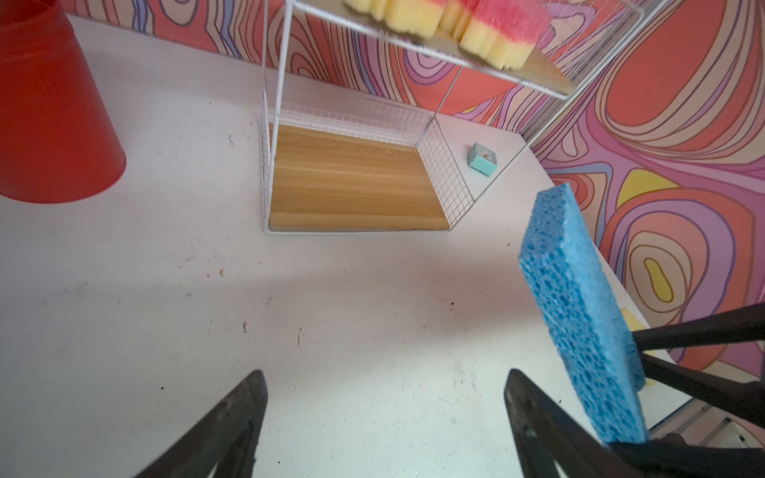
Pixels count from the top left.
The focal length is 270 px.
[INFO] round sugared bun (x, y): not in frame
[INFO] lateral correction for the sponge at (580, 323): right
